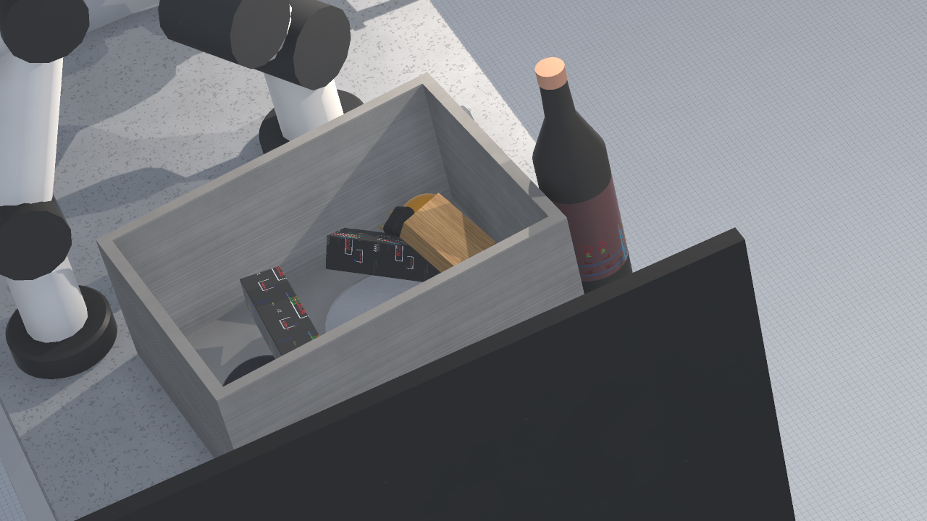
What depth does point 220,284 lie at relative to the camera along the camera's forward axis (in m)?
3.427

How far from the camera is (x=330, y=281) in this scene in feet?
11.356

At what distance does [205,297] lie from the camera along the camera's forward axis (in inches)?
134.88

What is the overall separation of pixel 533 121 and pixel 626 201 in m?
0.256

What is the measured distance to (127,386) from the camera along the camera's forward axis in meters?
3.406

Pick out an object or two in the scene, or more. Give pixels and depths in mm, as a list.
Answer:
- charger (397,220): 3378 mm
- box (277,311): 3280 mm

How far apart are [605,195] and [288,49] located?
0.422 meters

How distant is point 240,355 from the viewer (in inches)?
134.00

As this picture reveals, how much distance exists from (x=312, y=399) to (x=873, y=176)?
1.744 metres

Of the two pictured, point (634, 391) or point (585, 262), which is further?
point (585, 262)

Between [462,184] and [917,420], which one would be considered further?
[917,420]

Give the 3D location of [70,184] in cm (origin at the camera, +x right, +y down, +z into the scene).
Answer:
(-45.1, -8.8, 367.2)

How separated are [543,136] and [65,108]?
776 millimetres

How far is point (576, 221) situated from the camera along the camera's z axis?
3273mm

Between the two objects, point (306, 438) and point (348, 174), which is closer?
point (306, 438)

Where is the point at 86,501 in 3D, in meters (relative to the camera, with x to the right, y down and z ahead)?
(-0.388, 0.248, 3.292)

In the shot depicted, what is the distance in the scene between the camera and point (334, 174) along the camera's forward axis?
3421mm

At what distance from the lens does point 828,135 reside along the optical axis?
4.813m
